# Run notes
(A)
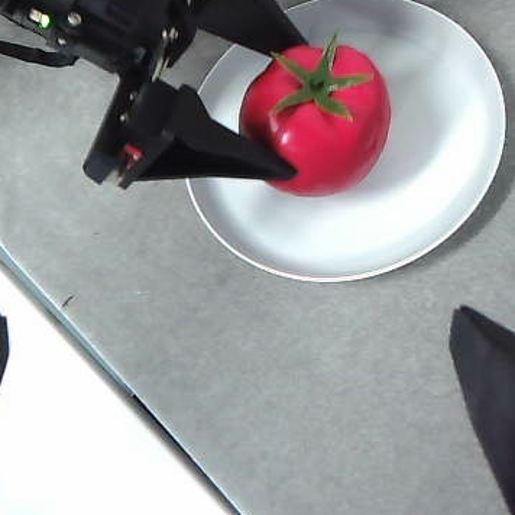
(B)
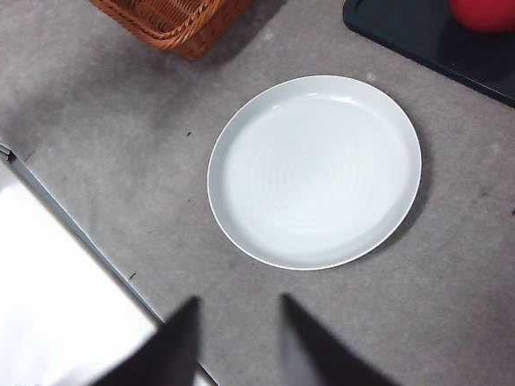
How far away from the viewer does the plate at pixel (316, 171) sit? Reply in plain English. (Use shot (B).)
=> Estimated at 14.3 inches.
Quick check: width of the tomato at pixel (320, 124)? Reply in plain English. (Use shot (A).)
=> I'd estimate 2.8 inches.
